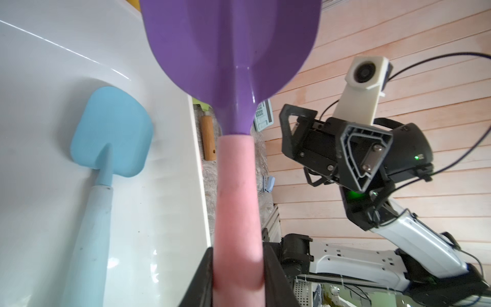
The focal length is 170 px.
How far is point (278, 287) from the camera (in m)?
0.066
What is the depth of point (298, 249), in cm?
43.7
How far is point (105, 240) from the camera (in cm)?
14.5
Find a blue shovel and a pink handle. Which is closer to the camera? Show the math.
Blue shovel: pixel (113, 134), depth: about 17.6 cm
Pink handle: pixel (237, 248), depth: about 6.9 cm
Comparison: 6.9 < 17.6
Answer: pink handle
